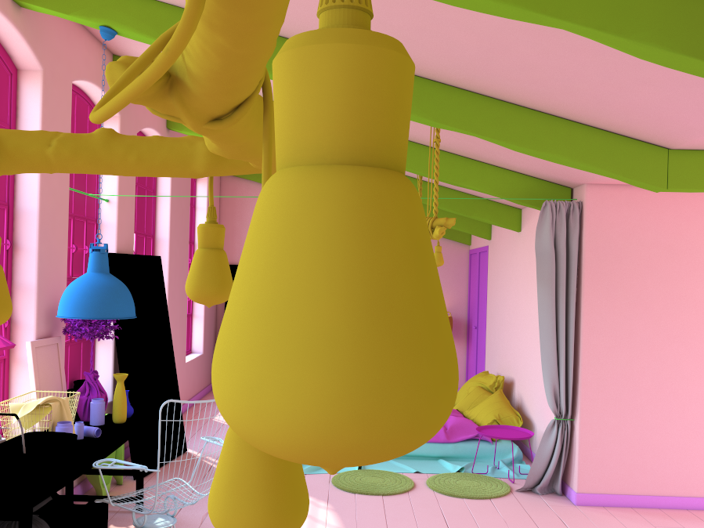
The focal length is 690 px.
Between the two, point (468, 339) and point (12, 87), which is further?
point (468, 339)

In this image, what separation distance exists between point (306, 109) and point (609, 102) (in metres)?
4.30

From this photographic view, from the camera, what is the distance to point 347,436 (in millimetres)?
242

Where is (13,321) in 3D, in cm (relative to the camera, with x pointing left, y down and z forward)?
(257, 44, 520)

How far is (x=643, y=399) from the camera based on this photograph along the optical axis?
251 inches

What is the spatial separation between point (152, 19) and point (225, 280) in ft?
12.6

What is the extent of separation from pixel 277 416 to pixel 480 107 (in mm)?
4690

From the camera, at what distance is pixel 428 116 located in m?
4.71

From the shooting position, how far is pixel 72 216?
6.35 metres

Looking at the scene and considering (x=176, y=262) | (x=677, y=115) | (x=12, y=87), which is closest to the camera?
(x=677, y=115)

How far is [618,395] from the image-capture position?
6.36m

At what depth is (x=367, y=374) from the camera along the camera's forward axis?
0.24 meters

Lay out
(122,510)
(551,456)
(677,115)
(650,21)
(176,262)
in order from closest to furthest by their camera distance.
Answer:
(650,21), (677,115), (122,510), (551,456), (176,262)

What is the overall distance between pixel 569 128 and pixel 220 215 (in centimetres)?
860

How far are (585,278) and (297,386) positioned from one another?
6509 millimetres

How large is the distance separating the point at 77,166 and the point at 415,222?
118cm

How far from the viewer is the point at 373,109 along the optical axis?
265 mm

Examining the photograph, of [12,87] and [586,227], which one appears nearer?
[12,87]

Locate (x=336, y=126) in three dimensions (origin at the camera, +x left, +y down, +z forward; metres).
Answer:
(0.01, -0.05, 0.26)

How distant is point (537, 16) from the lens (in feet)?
8.89

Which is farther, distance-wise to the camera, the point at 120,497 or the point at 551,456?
the point at 551,456

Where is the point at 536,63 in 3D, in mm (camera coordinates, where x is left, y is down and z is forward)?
(-1022, -1112, 3918)

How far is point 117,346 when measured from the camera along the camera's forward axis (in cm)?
668
